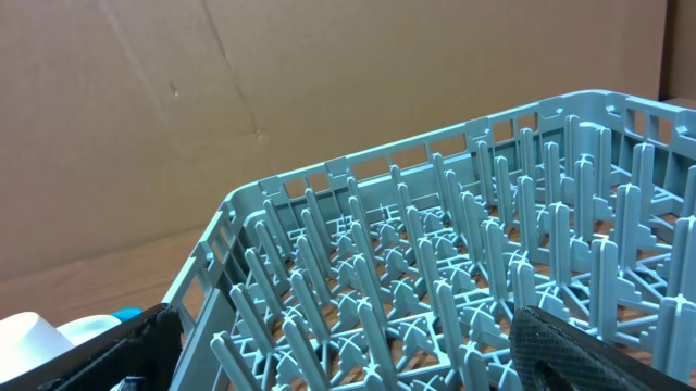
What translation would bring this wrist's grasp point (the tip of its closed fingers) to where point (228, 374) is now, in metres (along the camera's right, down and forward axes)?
(-0.083, 0.095, 0.158)

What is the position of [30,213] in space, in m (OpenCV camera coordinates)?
(-0.587, 0.036, 0.654)

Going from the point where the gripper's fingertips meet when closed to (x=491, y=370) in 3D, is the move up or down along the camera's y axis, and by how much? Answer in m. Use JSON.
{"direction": "down", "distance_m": 0.089}

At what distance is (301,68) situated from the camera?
549 mm

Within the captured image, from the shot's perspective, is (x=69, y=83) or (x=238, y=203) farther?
(x=69, y=83)

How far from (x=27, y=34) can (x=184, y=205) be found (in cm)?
33.9

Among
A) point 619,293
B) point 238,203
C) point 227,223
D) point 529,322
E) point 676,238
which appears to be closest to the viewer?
point 529,322

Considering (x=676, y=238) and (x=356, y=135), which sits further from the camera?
(x=356, y=135)

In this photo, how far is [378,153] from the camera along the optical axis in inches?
18.22

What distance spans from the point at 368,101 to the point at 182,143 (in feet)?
1.06

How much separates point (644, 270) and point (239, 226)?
0.42 meters

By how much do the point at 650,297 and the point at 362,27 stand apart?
46.5 cm

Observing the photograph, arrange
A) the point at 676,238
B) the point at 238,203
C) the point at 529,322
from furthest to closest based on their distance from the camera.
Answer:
1. the point at 238,203
2. the point at 676,238
3. the point at 529,322

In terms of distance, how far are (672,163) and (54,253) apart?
0.97m

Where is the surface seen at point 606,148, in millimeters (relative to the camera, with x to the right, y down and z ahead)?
(291, -51, 390)

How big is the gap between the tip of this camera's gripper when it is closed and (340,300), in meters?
0.28

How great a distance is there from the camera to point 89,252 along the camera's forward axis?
69.1 cm

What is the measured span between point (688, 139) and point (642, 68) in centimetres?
33.7

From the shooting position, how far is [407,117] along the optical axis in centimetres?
58.5

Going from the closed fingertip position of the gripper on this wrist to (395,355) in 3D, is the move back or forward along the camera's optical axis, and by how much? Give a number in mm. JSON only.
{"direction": "forward", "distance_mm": 202}

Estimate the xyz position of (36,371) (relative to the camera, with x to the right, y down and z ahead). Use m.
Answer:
(-0.052, 0.030, 0.059)

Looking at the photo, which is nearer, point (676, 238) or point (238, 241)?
point (676, 238)

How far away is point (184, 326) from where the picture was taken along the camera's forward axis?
29.6cm

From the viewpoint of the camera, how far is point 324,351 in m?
0.31

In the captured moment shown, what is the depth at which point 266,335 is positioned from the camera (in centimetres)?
31.8

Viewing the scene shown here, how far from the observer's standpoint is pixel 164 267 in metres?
0.56

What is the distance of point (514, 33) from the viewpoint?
0.53 metres
